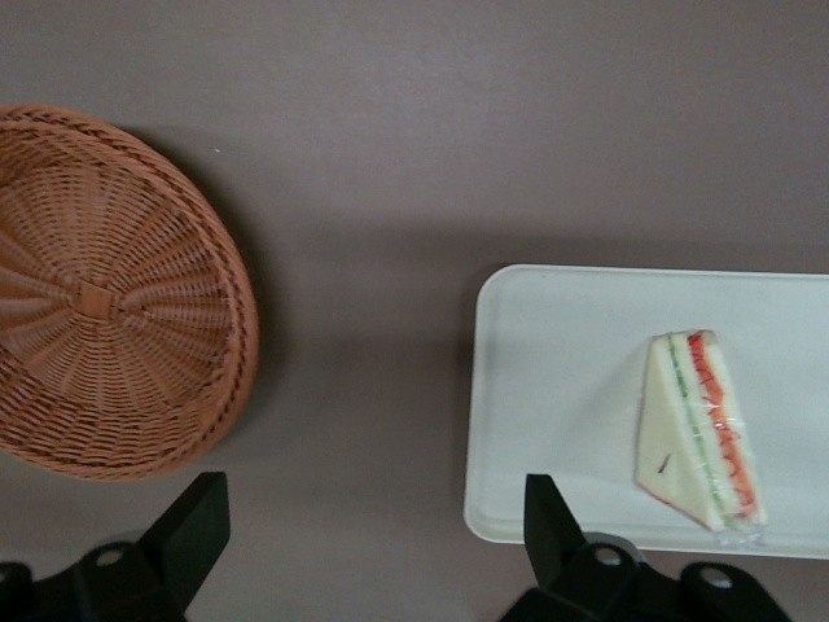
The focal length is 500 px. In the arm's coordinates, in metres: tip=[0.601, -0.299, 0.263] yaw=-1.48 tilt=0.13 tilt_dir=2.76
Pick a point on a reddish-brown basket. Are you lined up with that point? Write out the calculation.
Reddish-brown basket: at (105, 298)
Where the gripper would land: (419, 294)
Error right in the picture: about -0.261 m
Error up in the picture: about 0.000 m
Picture right, in the arm's axes = (cos(yaw), sin(yaw)) = (cos(-1.48), sin(-1.48)) = (0.091, -0.996)
Picture up, in the arm's axes = (-sin(yaw), cos(yaw)) = (0.996, 0.091)
Move = error right * picture right + error up * picture up = -0.261 * (0.091, -0.996) + 0.000 * (0.996, 0.091) = (-0.024, 0.260) m
New position = tip + move = (0.601, -0.299) + (-0.024, 0.260) = (0.577, -0.039) m
Length of the move = sqrt((-0.024)^2 + 0.260^2) = 0.261 m
Lined up (within 0.02 m)? 0.261 >= 0.02, so no
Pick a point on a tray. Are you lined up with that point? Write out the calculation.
Tray: at (557, 390)
Where the gripper would land: (419, 294)
Error right in the picture: about 0.117 m
Error up in the picture: about -0.084 m
Picture right, in the arm's axes = (cos(yaw), sin(yaw)) = (cos(-1.48), sin(-1.48)) = (0.091, -0.996)
Picture up, in the arm's axes = (-sin(yaw), cos(yaw)) = (0.996, 0.091)
Move = error right * picture right + error up * picture up = 0.117 * (0.091, -0.996) + (-0.084) * (0.996, 0.091) = (-0.073, -0.124) m
New position = tip + move = (0.601, -0.299) + (-0.073, -0.124) = (0.528, -0.423) m
Length of the move = sqrt((-0.073)^2 + (-0.124)^2) = 0.144 m
Lined up (within 0.02 m)? 0.144 >= 0.02, so no
